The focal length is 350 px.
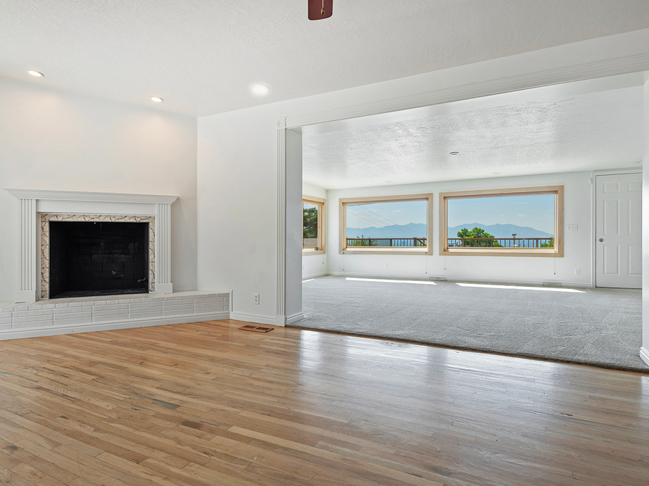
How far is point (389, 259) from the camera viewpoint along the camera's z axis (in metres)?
8.99

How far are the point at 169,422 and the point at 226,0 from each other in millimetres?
2561

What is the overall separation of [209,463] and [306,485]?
0.44m

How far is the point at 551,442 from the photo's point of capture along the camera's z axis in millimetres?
1604

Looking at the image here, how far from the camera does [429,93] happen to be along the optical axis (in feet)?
10.3

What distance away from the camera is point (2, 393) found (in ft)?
7.10

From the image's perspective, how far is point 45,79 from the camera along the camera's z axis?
139 inches

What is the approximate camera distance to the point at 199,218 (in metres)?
4.51

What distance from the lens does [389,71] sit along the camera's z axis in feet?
10.4

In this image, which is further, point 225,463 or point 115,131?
point 115,131

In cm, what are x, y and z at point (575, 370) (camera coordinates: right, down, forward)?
(186, 94, 254)

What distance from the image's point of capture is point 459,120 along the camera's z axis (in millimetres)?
4154

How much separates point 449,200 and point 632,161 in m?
3.47

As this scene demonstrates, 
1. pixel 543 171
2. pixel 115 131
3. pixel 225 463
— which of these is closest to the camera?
pixel 225 463

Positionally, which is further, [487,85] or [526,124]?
[526,124]

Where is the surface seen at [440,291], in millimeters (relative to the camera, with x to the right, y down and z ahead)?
(2205, 916, 6543)

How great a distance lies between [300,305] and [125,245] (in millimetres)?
2335

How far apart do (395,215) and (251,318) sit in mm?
6694

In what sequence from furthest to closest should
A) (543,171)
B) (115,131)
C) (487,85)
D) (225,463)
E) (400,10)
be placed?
1. (543,171)
2. (115,131)
3. (487,85)
4. (400,10)
5. (225,463)

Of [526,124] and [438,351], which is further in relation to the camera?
[526,124]

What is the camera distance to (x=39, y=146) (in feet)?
12.4

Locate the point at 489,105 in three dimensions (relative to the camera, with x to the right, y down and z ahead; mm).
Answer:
(1491, -1245, 3116)

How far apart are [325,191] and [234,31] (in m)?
7.12
